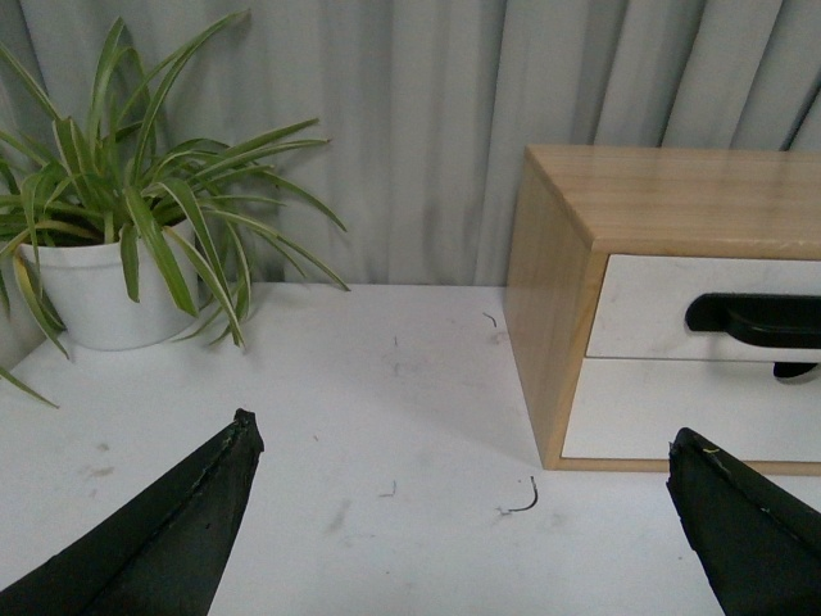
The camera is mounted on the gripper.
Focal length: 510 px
Compared with the fingertips, the drawer at (x=654, y=302) sits off to the side by 0.155 meters right.
Along where the gripper points, the separation between its tips and the drawer at (x=654, y=302) is 0.222 meters.
